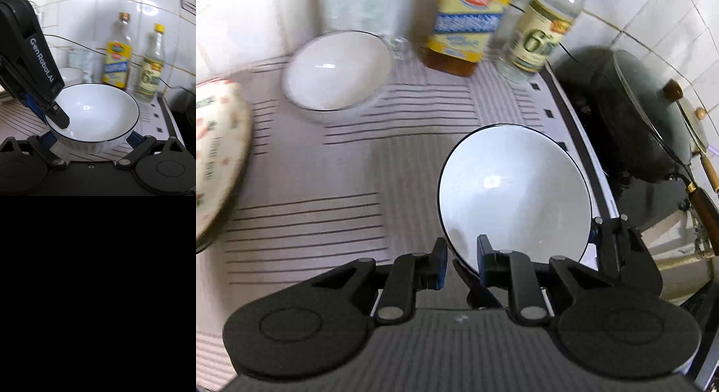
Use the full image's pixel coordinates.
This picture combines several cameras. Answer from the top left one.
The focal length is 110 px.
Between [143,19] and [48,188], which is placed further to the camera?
[143,19]

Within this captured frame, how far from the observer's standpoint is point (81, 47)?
364mm

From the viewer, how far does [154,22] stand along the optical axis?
0.286 m

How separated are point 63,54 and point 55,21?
15.1cm

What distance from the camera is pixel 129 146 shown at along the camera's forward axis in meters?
0.198

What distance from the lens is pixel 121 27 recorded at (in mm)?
284

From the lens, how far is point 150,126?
251 mm

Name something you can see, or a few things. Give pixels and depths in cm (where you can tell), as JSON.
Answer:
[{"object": "yellow-labelled bottle", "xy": [117, 60], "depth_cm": 31.2}, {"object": "clear bottle", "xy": [151, 70]}]

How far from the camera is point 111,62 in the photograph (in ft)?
1.065

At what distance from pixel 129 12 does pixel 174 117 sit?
398mm

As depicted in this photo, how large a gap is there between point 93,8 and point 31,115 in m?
0.396

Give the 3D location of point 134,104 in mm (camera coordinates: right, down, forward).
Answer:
(44, 7, 131)

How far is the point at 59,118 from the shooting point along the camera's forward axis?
0.123m

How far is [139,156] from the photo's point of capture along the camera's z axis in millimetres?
60

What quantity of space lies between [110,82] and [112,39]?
138mm

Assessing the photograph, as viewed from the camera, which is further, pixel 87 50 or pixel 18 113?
pixel 87 50

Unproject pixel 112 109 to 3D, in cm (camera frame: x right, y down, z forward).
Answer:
(2.0, 1.7, 15.5)

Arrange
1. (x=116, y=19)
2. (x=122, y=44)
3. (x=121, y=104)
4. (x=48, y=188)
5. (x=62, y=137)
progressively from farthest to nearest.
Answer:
(x=116, y=19) → (x=122, y=44) → (x=121, y=104) → (x=62, y=137) → (x=48, y=188)
